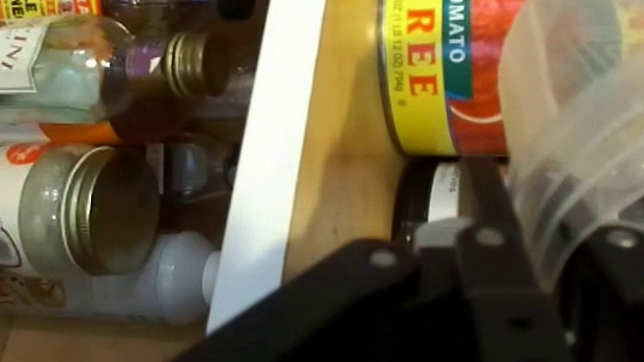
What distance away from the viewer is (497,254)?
122 mm

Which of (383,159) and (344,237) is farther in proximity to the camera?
(383,159)

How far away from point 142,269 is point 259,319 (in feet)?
1.164

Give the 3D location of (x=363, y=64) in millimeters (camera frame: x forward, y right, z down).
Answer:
(270, 15, -43)

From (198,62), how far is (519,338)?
0.916 feet

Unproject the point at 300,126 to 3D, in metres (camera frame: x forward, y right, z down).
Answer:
(0.212, -0.006, -0.016)

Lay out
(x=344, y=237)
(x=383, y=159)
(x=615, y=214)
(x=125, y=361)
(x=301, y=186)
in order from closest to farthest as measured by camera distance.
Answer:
(x=615, y=214)
(x=301, y=186)
(x=344, y=237)
(x=383, y=159)
(x=125, y=361)

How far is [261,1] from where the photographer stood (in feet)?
1.518

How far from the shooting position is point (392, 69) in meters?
0.288

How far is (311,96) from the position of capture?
0.714 feet

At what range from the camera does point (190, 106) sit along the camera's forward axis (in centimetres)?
40.3

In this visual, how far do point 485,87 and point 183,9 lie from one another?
0.720ft

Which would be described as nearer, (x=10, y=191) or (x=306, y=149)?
(x=306, y=149)

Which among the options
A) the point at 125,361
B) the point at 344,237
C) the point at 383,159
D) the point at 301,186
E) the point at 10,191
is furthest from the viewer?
the point at 125,361

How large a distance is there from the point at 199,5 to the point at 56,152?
0.374 ft

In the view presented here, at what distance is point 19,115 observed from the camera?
1.268ft

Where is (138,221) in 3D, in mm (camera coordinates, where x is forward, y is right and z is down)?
(436, -103, 22)

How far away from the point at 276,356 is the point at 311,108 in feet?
0.415

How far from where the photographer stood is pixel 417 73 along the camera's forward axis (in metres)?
0.286

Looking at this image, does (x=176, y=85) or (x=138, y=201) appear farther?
(x=138, y=201)

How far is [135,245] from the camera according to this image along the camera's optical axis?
43.5cm

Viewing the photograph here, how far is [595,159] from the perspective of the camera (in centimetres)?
14.5
